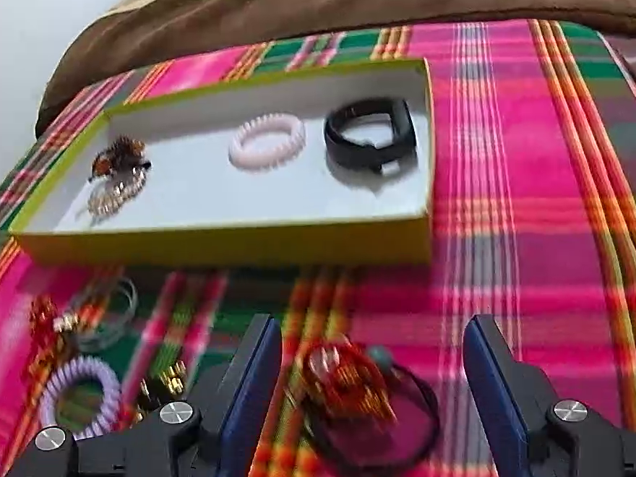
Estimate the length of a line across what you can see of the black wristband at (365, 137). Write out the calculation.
Actual span ≈ 5.2 cm
Endpoints: (326, 148), (413, 124)
Apparent span = √((413 - 326)² + (148 - 124)²) = 90 px
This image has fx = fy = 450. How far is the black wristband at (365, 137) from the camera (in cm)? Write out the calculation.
Depth = focal length × actual span / apparent span = 450 × 5.2 / 90 = 26.0 cm
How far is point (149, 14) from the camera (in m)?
0.787
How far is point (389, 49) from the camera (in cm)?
37.4
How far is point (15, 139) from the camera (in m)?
1.222
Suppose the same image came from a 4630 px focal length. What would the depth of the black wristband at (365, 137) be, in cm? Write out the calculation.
Depth = focal length × actual span / apparent span = 4630 × 5.2 / 90 = 267.5 cm
